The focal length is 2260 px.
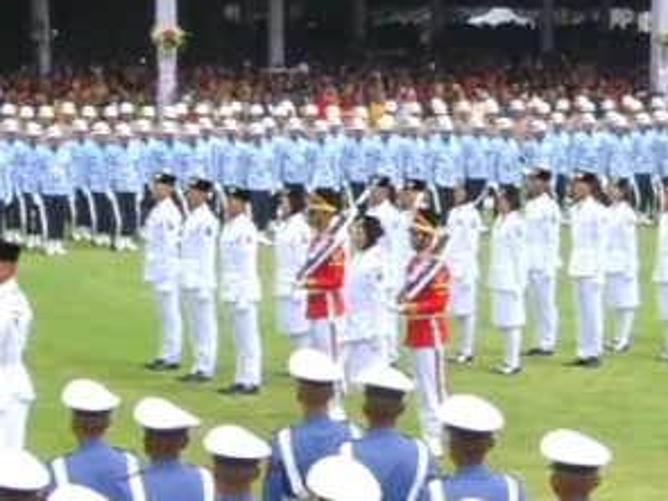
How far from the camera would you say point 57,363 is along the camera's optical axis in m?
17.6

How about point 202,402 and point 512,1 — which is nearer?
point 202,402

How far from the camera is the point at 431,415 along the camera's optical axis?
14.7 m

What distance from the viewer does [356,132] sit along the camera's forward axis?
2662 cm

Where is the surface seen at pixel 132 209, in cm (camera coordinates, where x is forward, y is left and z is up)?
(2473, 218, 44)

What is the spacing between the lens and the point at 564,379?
1714 centimetres

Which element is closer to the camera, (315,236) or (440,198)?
(315,236)

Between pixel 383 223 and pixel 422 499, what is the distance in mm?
9282

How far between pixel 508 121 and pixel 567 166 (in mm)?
904

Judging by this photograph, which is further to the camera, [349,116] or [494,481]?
[349,116]

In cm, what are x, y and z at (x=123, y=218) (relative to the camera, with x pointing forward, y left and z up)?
(2462, 227, 34)

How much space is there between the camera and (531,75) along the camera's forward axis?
112 ft

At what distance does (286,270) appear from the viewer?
16830 millimetres

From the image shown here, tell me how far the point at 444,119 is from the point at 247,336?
11198 mm

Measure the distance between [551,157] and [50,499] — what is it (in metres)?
20.7

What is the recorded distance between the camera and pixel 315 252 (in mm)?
15721

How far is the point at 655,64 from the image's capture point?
102 ft

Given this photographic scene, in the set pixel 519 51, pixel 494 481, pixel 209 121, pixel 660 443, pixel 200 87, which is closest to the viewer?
pixel 494 481

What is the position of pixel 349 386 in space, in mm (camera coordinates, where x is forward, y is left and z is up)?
(16472, -115, -990)

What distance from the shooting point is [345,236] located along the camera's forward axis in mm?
15637

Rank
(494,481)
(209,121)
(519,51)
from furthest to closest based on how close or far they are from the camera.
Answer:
(519,51) → (209,121) → (494,481)

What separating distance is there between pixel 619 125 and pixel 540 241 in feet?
31.8

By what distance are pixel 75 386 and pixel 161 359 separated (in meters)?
8.89
